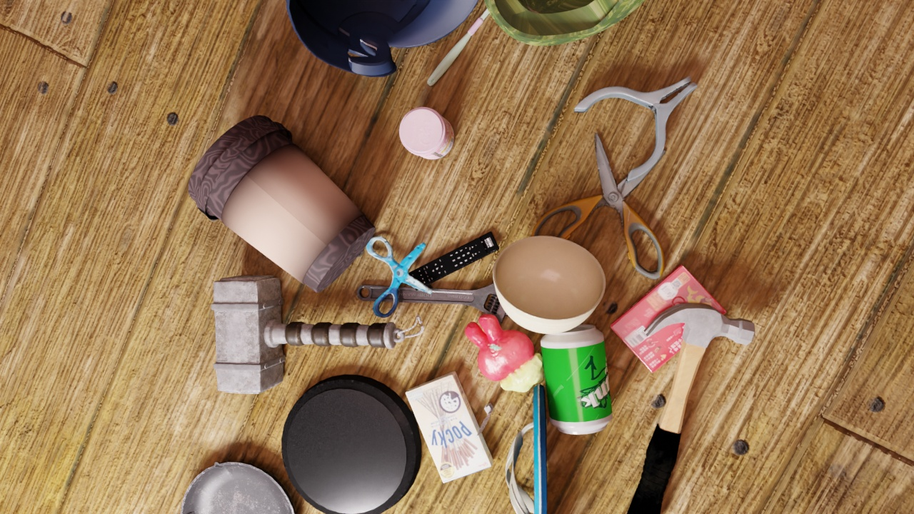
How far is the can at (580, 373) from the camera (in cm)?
91.7
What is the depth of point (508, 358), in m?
0.932
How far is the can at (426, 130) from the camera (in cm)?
94.7
